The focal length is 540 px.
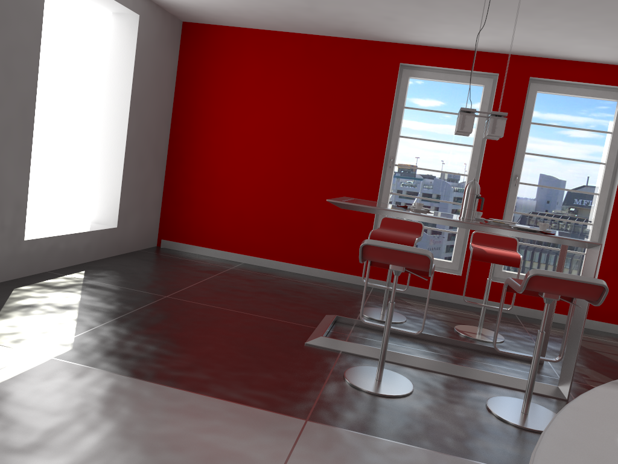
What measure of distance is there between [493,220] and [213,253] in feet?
11.3

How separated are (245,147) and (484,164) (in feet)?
8.50

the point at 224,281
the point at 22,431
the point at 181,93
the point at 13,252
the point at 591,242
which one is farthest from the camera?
the point at 181,93

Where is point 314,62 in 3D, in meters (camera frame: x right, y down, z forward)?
(0.06, -1.83, 5.79)

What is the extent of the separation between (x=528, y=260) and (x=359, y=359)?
2.94 m

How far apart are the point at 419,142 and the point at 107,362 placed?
403 centimetres

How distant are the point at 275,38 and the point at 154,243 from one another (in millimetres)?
2718

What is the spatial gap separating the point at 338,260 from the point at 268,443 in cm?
371

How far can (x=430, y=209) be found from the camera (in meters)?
3.97

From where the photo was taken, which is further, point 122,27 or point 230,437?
point 122,27

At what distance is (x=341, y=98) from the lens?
227 inches

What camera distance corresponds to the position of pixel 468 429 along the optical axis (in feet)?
8.94

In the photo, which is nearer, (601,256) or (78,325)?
(78,325)

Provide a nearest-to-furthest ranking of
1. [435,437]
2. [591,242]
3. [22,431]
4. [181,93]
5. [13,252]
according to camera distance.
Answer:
[22,431], [435,437], [591,242], [13,252], [181,93]

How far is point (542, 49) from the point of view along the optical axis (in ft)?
16.5

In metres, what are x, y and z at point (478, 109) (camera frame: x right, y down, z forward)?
(1.77, -1.28, 5.60)

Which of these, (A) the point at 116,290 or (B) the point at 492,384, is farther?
(A) the point at 116,290

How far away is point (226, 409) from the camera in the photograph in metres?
2.55

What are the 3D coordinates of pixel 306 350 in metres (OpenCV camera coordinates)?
(-0.01, 0.78, 3.55)

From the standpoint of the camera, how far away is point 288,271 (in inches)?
238

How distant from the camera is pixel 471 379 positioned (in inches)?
136

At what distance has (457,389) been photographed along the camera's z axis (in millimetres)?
3253

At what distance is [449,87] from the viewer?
5639 millimetres
